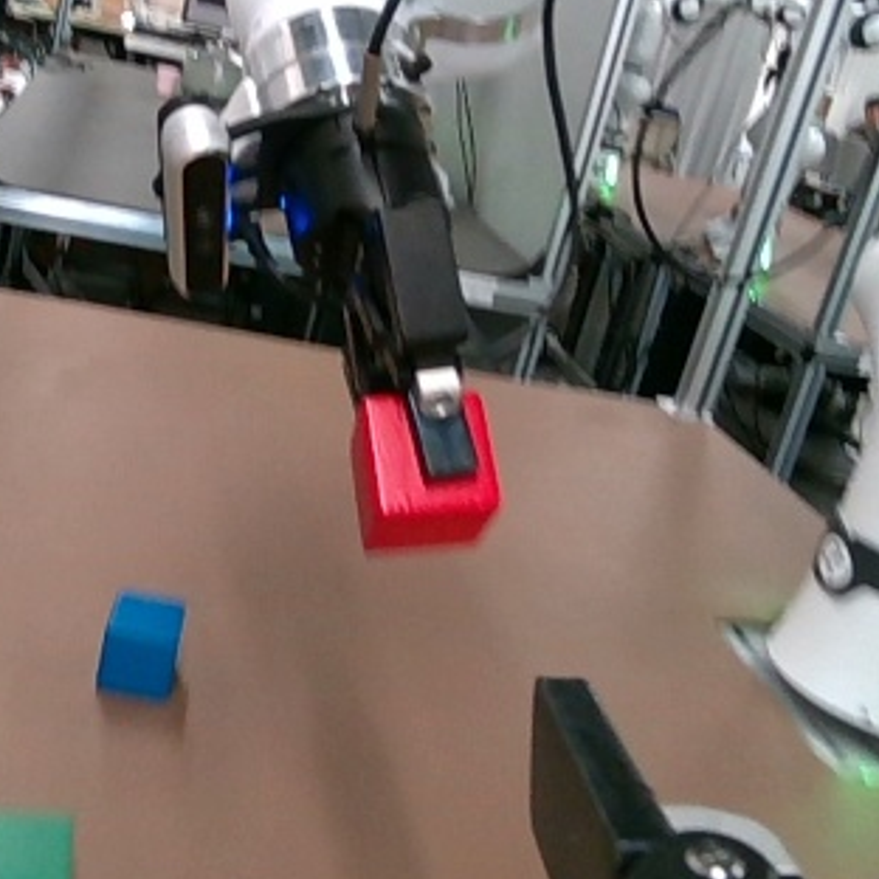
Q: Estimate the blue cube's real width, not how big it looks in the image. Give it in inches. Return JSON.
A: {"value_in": 1.9}
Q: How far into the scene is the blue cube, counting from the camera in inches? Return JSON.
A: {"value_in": 29.1}
